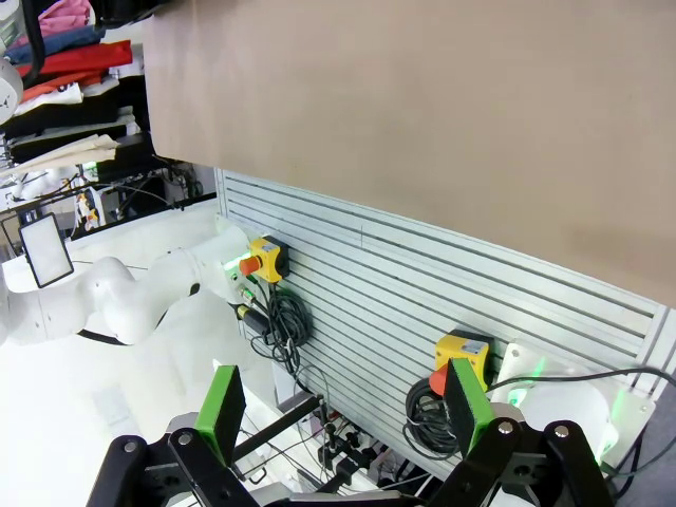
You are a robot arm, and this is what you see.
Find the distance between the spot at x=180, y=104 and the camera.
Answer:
Approximately 27.9in
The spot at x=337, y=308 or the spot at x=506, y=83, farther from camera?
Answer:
The spot at x=337, y=308
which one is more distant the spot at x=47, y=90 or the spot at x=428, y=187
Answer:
The spot at x=47, y=90
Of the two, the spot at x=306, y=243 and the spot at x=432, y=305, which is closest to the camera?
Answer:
The spot at x=432, y=305
